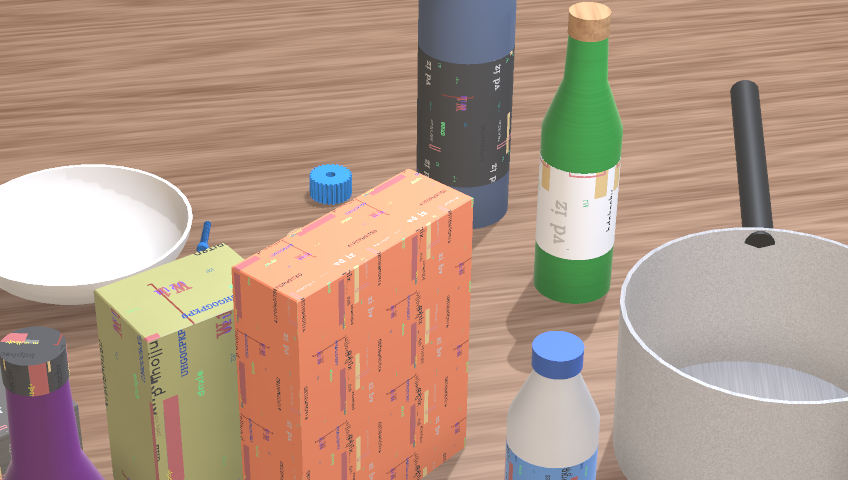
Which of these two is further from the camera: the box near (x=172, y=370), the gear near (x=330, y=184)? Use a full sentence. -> Between the box near (x=172, y=370) and the gear near (x=330, y=184), the more distant from the lens is the gear.
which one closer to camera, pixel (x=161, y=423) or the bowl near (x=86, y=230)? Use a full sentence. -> From the camera's viewpoint, the closer of pixel (x=161, y=423) and the bowl near (x=86, y=230) is pixel (x=161, y=423).
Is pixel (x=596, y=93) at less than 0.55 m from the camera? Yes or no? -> no
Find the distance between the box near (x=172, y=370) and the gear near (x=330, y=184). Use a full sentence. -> The distance separating the box near (x=172, y=370) and the gear near (x=330, y=184) is roughly 0.42 m.
